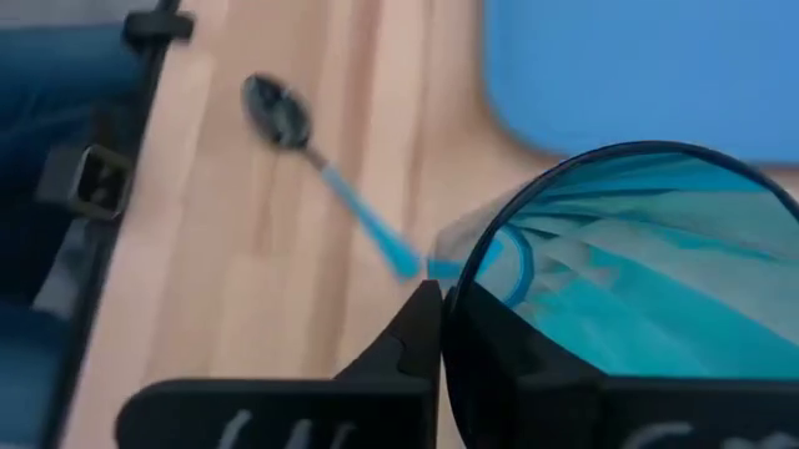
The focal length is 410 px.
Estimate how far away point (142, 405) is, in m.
0.036
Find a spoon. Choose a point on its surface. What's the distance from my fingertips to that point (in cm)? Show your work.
Where the fingertips would meet: at (440, 295), depth ≈ 10.9 cm
Spoon: at (276, 107), depth ≈ 29.9 cm
Ahead = object depth - fingertip depth = 29.9 - 10.9 = 19.0 cm
Right of the fingertips ≈ -10.3 cm
Down from the fingertips ≈ -10.6 cm
Straight-line distance = √(ahead² + right² + down²) = √(19.0² + (-10.3)² + (-10.6)²) = 24.1 cm
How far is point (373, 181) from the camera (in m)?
0.318
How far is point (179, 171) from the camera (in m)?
0.317
